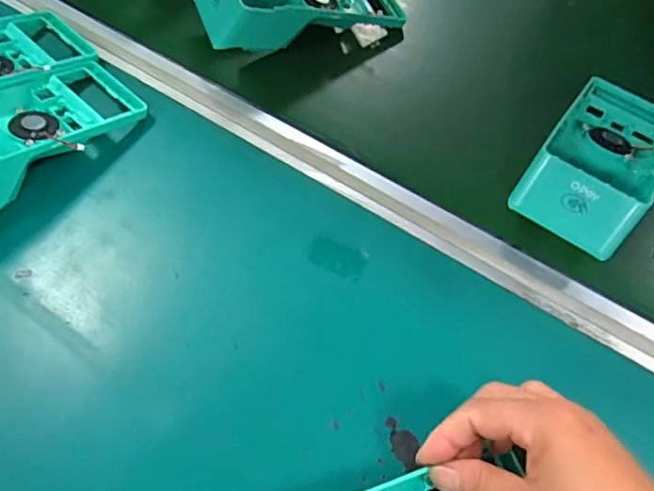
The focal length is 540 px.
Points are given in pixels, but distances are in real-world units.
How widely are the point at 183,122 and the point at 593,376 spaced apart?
0.354 metres

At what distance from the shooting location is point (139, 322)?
35.5 centimetres

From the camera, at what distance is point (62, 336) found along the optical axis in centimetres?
34.4

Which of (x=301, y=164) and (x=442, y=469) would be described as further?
(x=301, y=164)

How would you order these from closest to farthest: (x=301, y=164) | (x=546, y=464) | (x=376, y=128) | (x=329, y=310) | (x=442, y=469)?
(x=546, y=464) < (x=442, y=469) < (x=329, y=310) < (x=301, y=164) < (x=376, y=128)

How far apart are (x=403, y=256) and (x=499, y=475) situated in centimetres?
16.3

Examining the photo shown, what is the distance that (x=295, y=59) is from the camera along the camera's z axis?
0.504 metres

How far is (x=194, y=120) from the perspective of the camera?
0.444 m

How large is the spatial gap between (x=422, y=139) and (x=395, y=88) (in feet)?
0.181

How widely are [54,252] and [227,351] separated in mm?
145

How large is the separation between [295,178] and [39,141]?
192mm

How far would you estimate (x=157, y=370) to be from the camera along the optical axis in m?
0.341

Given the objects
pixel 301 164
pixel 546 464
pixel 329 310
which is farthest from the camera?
pixel 301 164

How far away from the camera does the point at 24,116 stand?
0.408m

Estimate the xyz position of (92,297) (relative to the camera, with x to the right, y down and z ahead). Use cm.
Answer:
(-15.9, 3.5, 36.0)

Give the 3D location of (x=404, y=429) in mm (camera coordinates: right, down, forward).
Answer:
(47, 112, 335)

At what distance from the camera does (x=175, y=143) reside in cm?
43.2

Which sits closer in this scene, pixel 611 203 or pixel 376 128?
pixel 611 203

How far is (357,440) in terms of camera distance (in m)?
0.330

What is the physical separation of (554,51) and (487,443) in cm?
54.1

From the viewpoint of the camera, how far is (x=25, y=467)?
0.310 m

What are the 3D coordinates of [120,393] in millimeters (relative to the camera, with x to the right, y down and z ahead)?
(-129, 92, 333)
